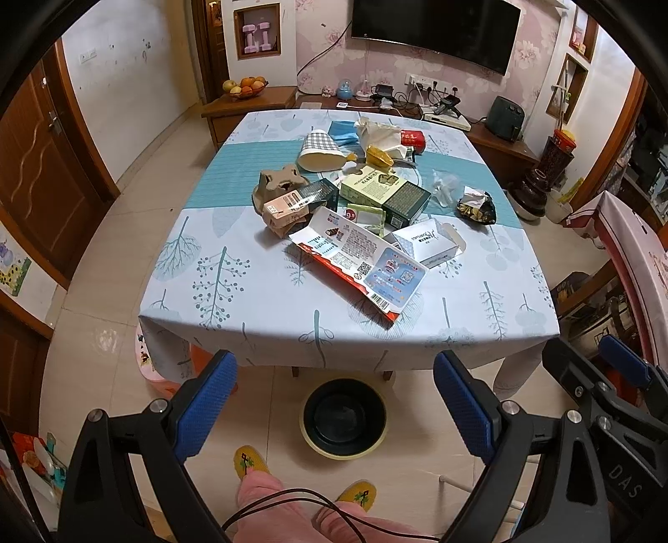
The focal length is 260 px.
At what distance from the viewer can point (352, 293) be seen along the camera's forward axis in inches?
12.91

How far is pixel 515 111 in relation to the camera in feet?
3.69

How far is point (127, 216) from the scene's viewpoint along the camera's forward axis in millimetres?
1331

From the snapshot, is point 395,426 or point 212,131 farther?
point 212,131

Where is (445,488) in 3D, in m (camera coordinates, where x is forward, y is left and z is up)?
(0.665, -0.421, -0.769)

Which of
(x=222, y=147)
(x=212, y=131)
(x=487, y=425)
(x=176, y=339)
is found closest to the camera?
(x=487, y=425)

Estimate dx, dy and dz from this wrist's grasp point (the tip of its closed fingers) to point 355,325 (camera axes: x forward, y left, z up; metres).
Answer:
(0.175, -0.027, -0.016)

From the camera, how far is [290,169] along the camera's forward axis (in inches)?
15.45

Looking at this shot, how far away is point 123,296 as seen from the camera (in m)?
1.03

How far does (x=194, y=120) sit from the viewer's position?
207.1cm

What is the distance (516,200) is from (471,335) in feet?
5.43

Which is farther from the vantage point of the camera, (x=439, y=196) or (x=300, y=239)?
(x=439, y=196)

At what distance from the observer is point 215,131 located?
1.20m

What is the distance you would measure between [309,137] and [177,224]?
0.968ft

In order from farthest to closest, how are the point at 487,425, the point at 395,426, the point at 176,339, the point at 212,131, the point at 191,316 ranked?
the point at 212,131 > the point at 395,426 > the point at 176,339 > the point at 191,316 > the point at 487,425

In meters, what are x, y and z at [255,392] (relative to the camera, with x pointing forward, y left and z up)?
(0.857, 0.284, -0.398)

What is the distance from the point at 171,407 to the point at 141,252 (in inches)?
61.04

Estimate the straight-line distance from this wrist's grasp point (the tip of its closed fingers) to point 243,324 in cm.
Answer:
20.3

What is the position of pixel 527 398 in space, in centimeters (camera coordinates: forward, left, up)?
(82.9, -87.5, -51.7)

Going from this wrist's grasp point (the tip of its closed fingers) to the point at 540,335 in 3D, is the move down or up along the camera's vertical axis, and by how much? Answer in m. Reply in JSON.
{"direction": "down", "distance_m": 0.047}

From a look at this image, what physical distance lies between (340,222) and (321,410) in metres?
0.71

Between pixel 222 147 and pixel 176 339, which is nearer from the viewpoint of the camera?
pixel 176 339

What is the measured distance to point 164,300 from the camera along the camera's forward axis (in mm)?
310

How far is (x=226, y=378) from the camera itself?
0.10 m

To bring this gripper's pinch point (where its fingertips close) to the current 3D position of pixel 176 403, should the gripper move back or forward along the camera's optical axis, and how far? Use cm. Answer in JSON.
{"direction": "back", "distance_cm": 6.2}

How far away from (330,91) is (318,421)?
1.89 m

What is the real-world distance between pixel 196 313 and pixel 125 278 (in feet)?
4.11
